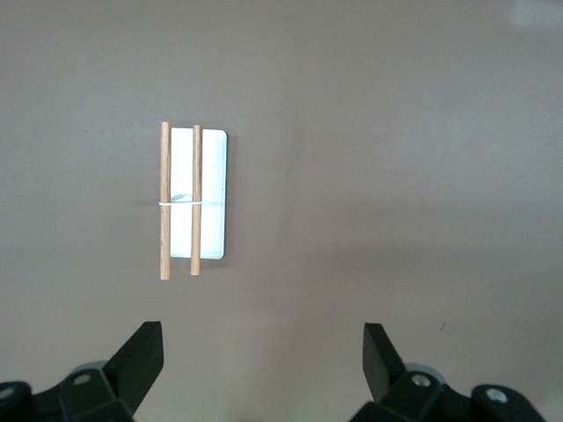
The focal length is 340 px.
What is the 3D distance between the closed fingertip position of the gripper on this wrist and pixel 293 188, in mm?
495

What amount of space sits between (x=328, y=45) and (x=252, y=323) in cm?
54.6

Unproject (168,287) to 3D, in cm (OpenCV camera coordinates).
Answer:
(-22.7, 14.2, 66.7)

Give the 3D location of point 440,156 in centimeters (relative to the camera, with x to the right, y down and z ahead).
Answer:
(29.6, -11.0, 64.4)

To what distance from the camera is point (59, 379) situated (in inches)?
27.08

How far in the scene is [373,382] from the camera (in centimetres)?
13.3

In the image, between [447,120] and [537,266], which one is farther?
[537,266]

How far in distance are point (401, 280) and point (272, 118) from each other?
403 mm

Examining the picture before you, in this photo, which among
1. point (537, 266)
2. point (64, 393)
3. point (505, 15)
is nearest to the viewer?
point (64, 393)

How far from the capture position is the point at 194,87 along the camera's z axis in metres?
0.617

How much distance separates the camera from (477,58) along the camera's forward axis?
62.0 cm

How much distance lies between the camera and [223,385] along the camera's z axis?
69.8 centimetres

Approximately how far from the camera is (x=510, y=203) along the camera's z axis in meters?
0.658

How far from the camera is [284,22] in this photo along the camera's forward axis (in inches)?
23.83

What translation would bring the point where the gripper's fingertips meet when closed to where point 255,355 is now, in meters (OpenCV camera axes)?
(-0.048, 0.224, 0.526)

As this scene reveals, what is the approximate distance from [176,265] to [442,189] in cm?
53.6

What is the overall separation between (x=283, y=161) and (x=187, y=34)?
282 mm

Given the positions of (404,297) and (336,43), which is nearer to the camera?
(336,43)

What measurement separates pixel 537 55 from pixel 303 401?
80.7 cm

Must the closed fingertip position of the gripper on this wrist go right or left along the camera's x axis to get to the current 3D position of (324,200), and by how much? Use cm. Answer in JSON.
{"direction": "right", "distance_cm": 8.6}

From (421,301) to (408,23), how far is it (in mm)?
528

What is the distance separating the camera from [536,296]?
26.97 inches

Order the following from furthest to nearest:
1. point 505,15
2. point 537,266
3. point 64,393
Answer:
point 537,266, point 505,15, point 64,393

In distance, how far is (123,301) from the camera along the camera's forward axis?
2.195ft

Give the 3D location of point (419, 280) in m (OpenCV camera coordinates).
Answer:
(0.268, 0.130, 0.676)

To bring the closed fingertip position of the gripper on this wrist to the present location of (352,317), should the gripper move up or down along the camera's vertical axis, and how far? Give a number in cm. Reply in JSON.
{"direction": "down", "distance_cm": 14.5}
